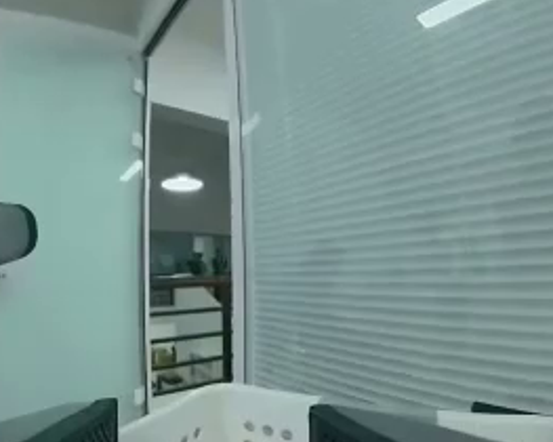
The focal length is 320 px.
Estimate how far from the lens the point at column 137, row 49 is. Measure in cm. I'd estimate 175.2 cm.
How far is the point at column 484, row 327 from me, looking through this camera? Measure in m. About 0.449 m.
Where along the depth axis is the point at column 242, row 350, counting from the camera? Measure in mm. It's about 835 mm away.
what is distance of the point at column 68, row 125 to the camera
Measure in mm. Close to 1418 mm.
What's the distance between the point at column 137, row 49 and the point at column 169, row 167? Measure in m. Approximately 0.956 m.
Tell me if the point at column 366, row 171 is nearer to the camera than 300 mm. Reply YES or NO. NO
